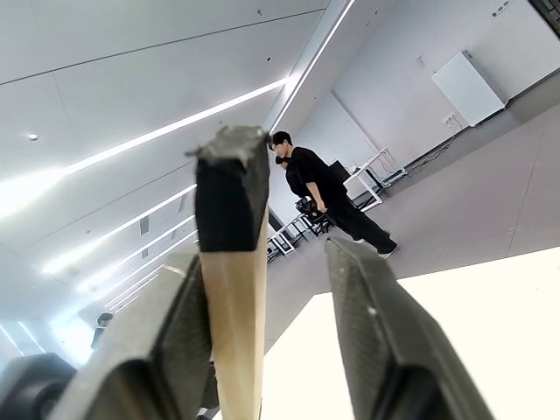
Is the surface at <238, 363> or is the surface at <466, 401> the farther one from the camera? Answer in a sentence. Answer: I'd go with the surface at <238, 363>.
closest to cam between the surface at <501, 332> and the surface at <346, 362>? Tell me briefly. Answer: Looks like the surface at <346, 362>.
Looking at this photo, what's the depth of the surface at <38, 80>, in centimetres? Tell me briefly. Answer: Looks like 175.6cm.
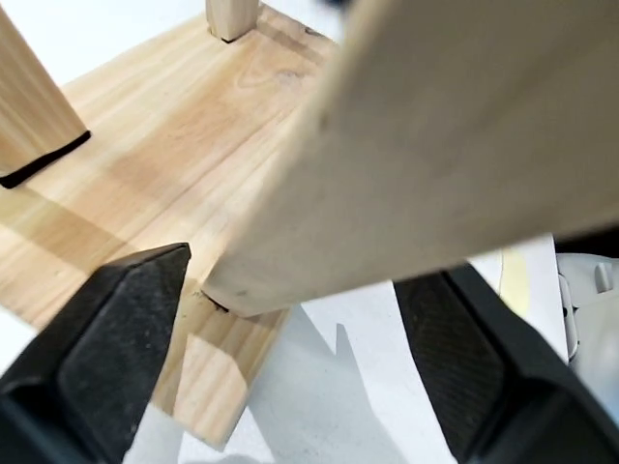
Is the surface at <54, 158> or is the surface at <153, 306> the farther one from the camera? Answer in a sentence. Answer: I'd go with the surface at <54, 158>.
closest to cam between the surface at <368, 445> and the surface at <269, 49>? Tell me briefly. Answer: Looks like the surface at <368, 445>.
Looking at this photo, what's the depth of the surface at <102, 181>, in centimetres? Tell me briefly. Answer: Looks like 12.6cm.
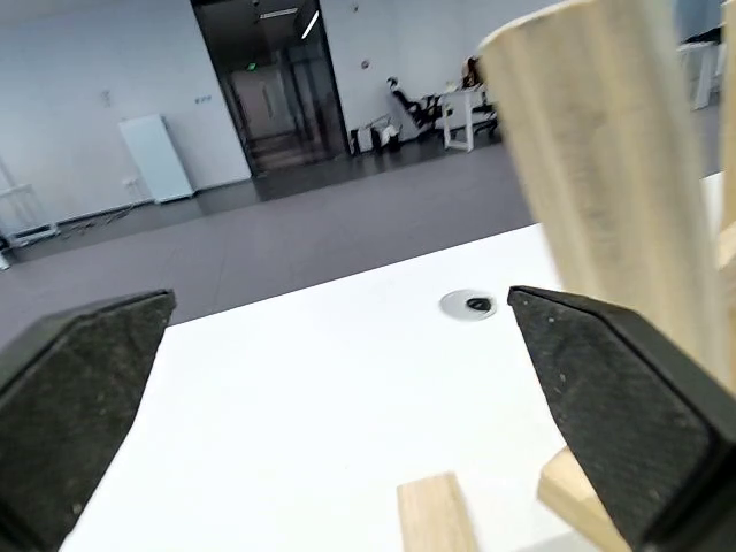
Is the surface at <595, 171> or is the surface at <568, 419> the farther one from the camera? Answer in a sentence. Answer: I'd go with the surface at <595, 171>.
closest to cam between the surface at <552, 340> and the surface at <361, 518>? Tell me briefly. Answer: Looks like the surface at <552, 340>.
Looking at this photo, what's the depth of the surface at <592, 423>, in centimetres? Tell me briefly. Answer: Looks like 6.6cm.
